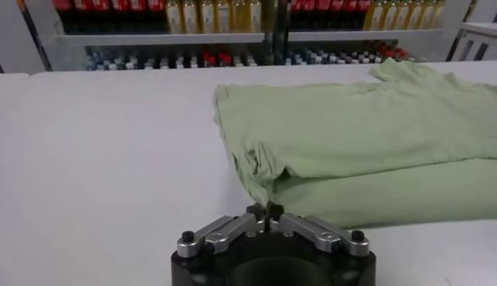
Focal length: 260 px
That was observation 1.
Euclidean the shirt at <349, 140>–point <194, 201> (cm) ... 21.2
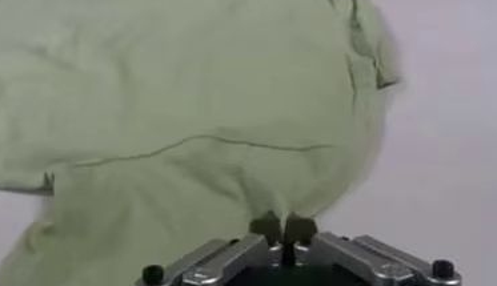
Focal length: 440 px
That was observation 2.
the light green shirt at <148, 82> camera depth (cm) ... 38.5
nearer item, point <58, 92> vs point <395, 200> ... point <395, 200>
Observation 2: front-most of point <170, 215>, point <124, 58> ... point <170, 215>
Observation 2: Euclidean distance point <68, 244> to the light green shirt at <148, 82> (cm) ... 18.7
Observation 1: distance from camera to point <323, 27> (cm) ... 127.8
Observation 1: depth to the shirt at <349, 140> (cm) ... 33.3
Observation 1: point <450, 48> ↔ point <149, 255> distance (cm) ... 175.8
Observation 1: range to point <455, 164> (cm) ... 30.1
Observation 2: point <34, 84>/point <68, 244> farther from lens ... point <34, 84>
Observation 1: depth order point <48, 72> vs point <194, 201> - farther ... point <48, 72>
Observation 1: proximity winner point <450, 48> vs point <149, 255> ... point <149, 255>
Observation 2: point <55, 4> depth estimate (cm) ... 57.0
